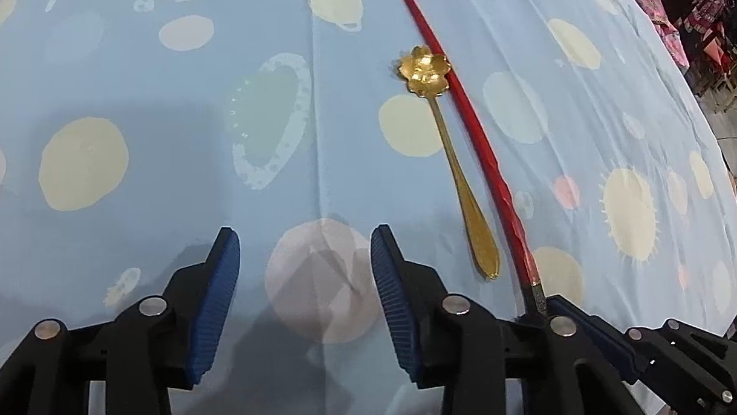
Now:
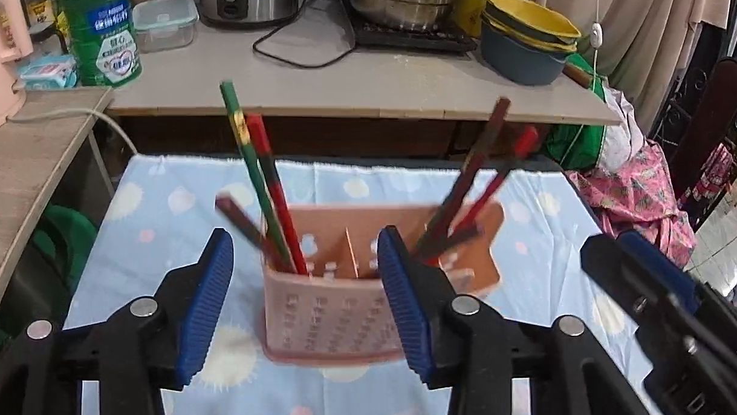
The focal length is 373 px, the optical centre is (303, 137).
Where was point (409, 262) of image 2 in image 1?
on the gripper
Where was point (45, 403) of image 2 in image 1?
on the gripper
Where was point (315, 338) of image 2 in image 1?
out of view
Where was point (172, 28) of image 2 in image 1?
out of view
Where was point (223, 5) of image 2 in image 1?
out of view
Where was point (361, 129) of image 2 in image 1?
out of view
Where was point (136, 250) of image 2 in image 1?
out of view
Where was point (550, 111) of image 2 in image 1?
out of view
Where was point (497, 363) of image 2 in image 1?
on the gripper
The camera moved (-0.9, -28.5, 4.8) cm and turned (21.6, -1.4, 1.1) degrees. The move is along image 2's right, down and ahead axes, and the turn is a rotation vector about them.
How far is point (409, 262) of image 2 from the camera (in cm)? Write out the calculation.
Match in image 1: it moves with the camera, so can't triangulate
Estimated depth ≈ 9.3 cm
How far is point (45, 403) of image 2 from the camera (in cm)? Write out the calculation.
Match in image 1: it moves with the camera, so can't triangulate
Estimated depth ≈ 4.5 cm
